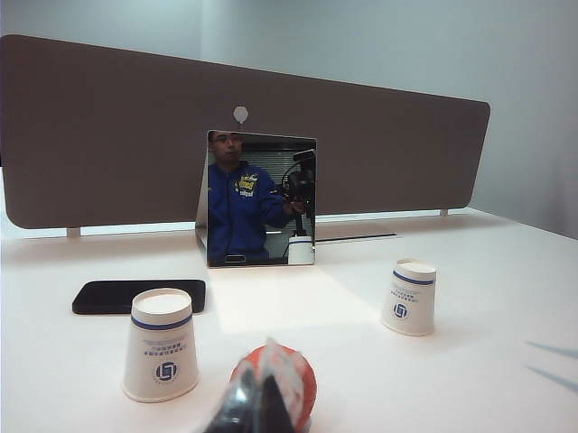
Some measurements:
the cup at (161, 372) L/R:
Left.
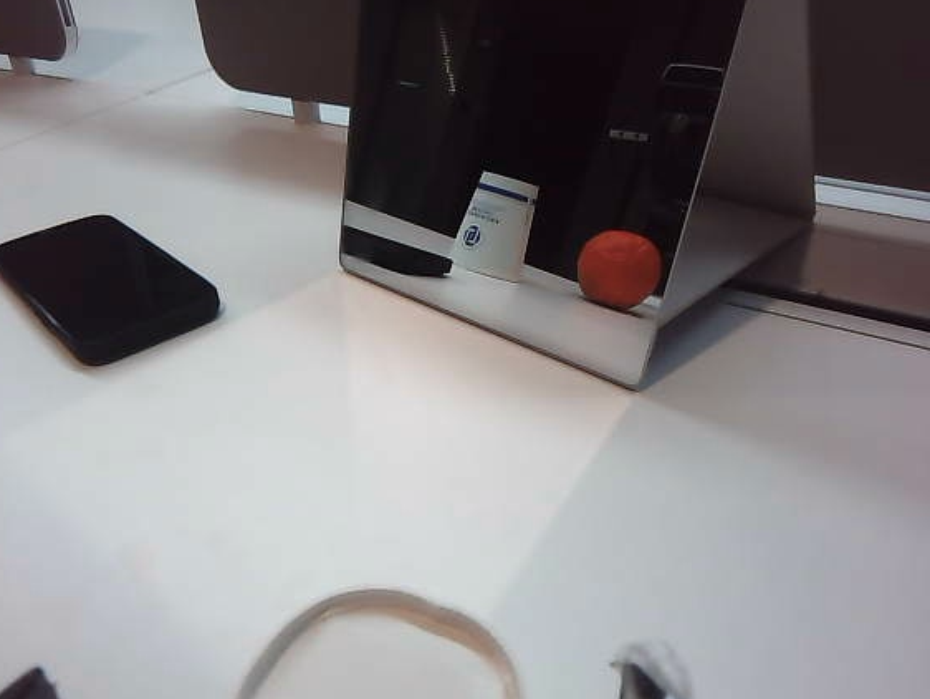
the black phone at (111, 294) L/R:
Left.
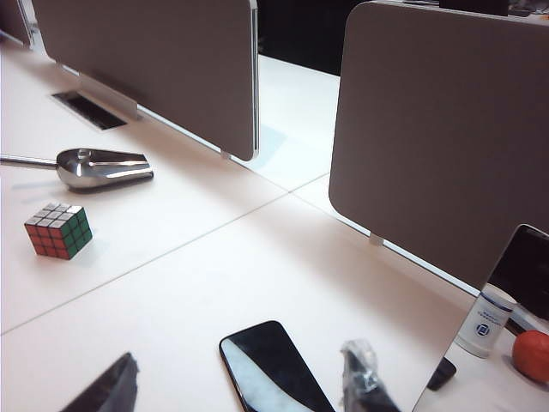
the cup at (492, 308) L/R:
Right.
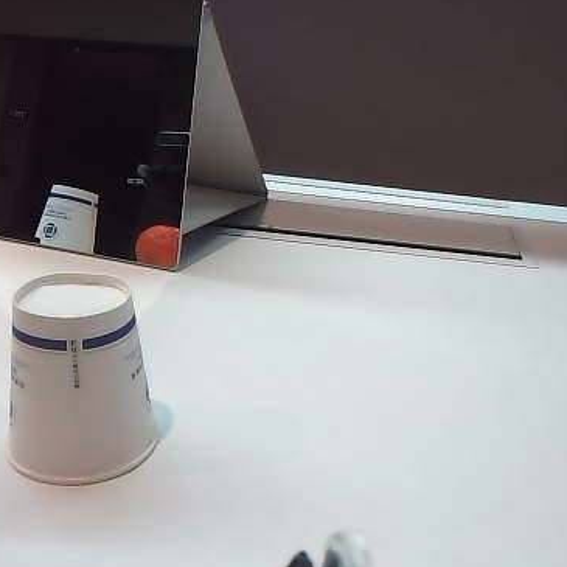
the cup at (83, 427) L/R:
Left.
